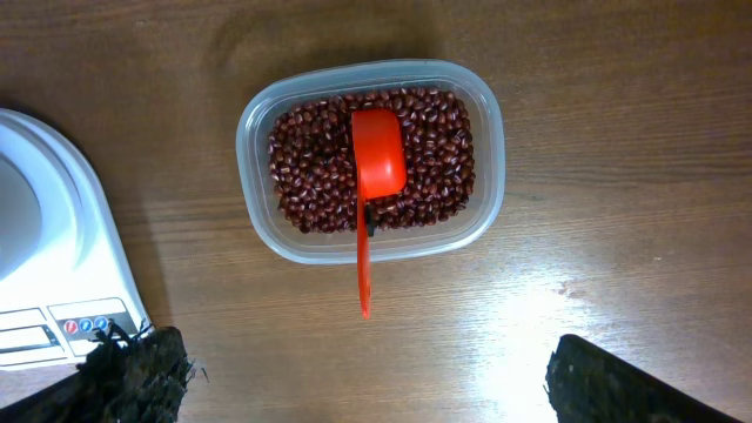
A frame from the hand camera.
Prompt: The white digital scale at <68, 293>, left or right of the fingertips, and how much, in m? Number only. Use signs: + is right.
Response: -0.26

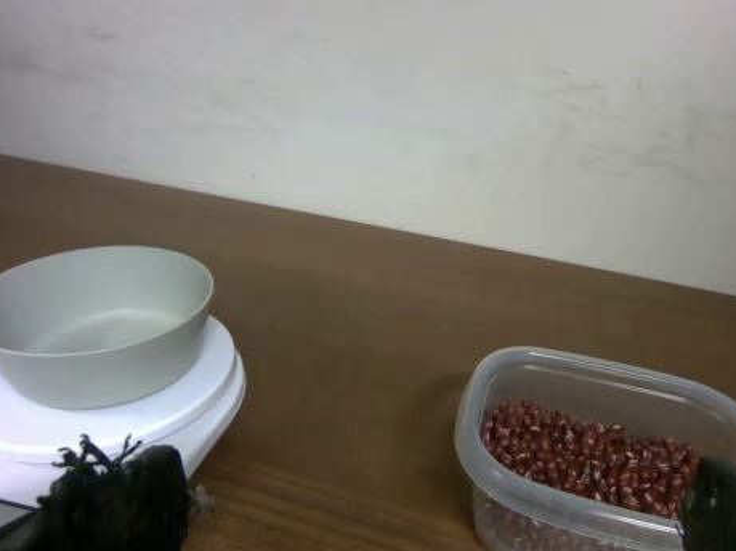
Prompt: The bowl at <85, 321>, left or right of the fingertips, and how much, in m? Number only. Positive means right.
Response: -0.23

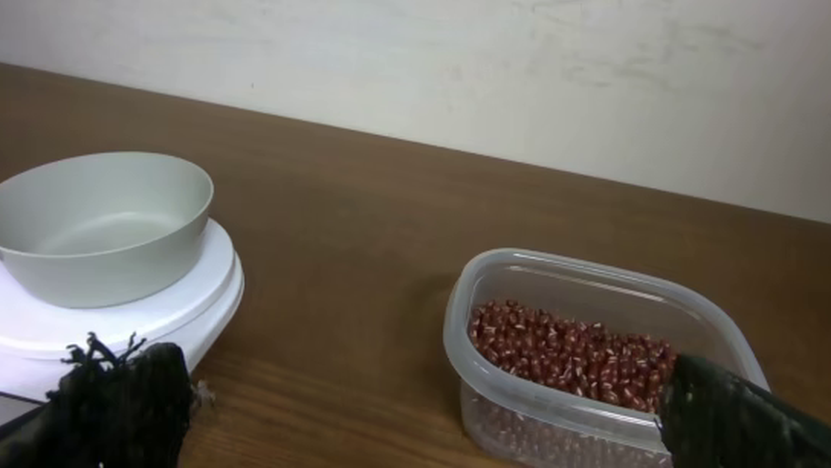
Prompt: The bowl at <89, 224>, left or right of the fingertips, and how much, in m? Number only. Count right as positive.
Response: -0.23

